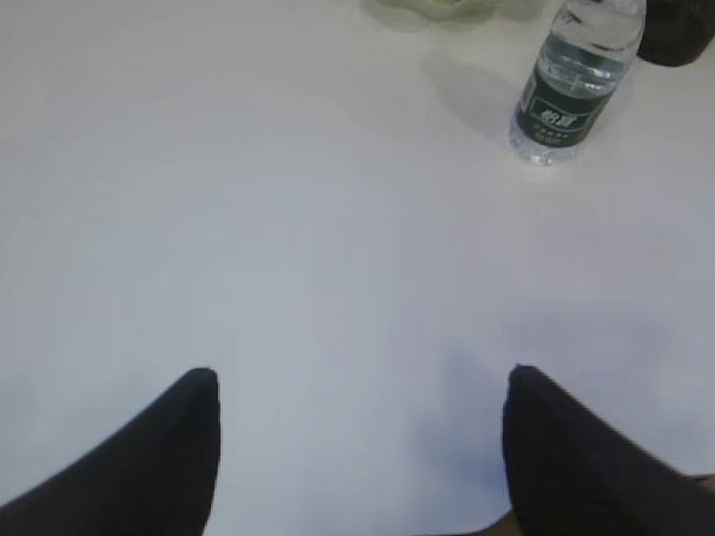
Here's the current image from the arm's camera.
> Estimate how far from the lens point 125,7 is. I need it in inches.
It's roughly 20.8 inches from the lens.
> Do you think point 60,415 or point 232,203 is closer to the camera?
The nearer one is point 60,415.
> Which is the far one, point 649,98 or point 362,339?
I think point 649,98.
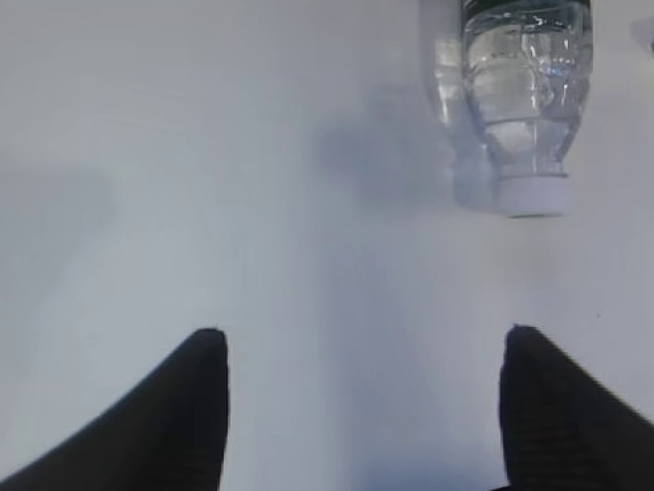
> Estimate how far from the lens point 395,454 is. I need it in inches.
It's roughly 12.8 inches from the lens.
